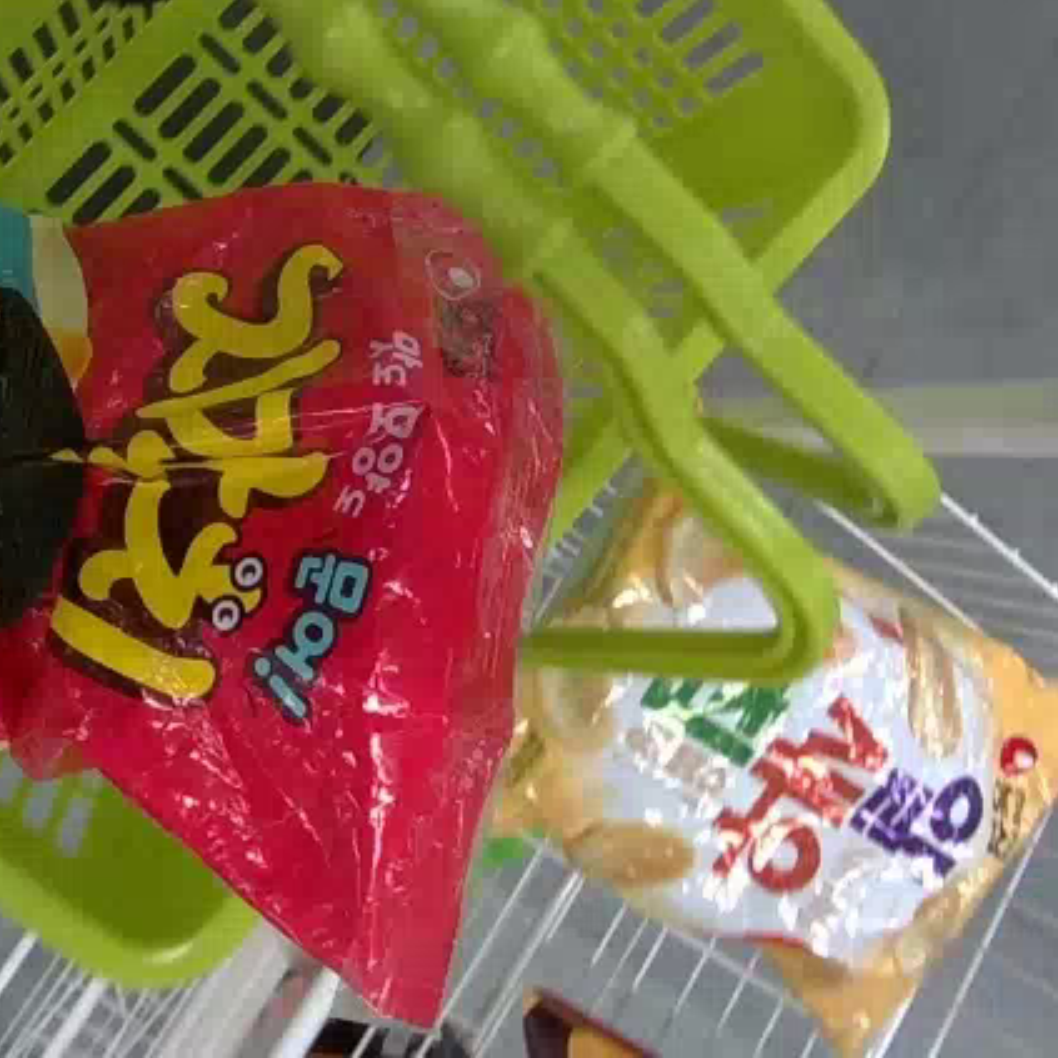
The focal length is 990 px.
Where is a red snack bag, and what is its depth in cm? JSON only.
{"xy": [428, 398], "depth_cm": 17.9}
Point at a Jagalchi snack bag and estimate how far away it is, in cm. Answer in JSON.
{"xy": [331, 433], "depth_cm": 18.0}
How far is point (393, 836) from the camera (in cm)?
16.3
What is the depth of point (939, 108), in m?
1.15
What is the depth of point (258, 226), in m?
0.22
